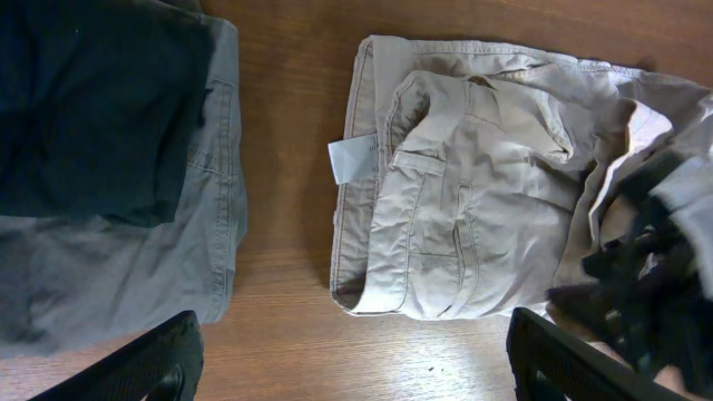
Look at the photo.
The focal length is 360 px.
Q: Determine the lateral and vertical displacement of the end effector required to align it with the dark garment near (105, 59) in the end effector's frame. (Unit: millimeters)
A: Left 138mm / up 56mm
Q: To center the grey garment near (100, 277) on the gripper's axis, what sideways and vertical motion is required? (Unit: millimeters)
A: Left 160mm / down 69mm
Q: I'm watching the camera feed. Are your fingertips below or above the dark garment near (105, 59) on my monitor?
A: Below
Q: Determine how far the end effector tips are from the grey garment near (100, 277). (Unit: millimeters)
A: 205mm
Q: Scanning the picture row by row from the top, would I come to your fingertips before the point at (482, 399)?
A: Yes
